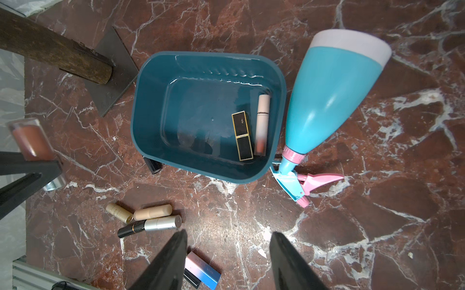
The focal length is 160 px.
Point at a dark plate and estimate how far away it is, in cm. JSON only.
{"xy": [113, 85], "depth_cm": 38.2}
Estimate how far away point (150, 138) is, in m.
0.311
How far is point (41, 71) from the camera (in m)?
0.474
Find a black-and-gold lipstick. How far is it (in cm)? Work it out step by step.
Pixel: (242, 135)
Endpoints: (238, 112), (247, 160)
Size in the image = sqrt((247 - 238)**2 + (160 - 112)**2) = 49 px
Actual size ~ 7.5 cm
Distance from the camera = focal length * actual size / size in the image = 160 * 7.5 / 49 = 24.5 cm
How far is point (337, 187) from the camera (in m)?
0.247
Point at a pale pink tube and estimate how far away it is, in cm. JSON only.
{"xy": [262, 126], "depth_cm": 25.8}
